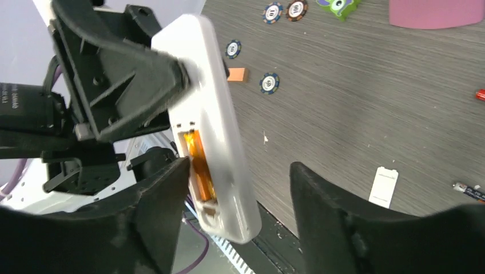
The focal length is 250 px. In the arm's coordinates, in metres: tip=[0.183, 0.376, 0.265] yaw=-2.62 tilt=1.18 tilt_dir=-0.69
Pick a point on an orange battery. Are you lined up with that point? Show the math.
Orange battery: pixel (197, 159)
Where the gripper would land if lowered vertically: (238, 165)
Offset right in the picture ≈ -0.015 m
Offset up in the picture ≈ 0.003 m
Picture right, in the arm's axes = (cos(yaw), sin(yaw)) = (cos(-2.62), sin(-2.62)) = (-0.867, -0.498)
Picture up, in the arm's axes = (-sin(yaw), cos(yaw)) = (0.498, -0.867)
Move = offset right * picture right + offset up * picture up = -0.015 * (-0.867, -0.498) + 0.003 * (0.498, -0.867) = (0.014, 0.005) m
Goal = tip + move = (0.183, 0.376) + (0.014, 0.005) = (0.197, 0.381) m
Length of the move = sqrt(0.014^2 + 0.005^2) = 0.015 m
Lined up (within 0.02 m)? 0.015 < 0.02, so yes
